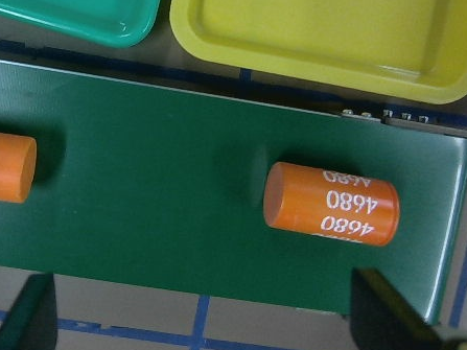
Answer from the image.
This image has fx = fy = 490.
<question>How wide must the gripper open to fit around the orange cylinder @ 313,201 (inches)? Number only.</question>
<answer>1.7</answer>
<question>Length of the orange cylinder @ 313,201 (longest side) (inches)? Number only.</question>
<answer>3.5</answer>
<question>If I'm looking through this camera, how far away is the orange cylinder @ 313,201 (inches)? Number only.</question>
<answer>12.6</answer>
